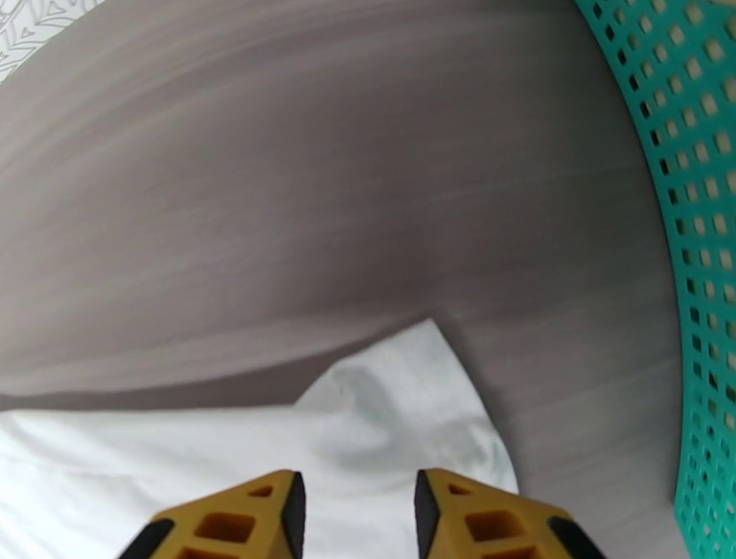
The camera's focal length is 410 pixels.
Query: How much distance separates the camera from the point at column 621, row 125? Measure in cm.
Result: 12.5 cm
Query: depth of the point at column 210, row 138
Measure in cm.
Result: 13.5 cm
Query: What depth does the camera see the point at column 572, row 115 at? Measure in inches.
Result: 5.0 in
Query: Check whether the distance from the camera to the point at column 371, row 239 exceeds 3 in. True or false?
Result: True
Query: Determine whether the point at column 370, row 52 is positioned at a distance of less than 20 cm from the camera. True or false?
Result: True
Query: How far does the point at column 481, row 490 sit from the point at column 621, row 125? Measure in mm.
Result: 139 mm
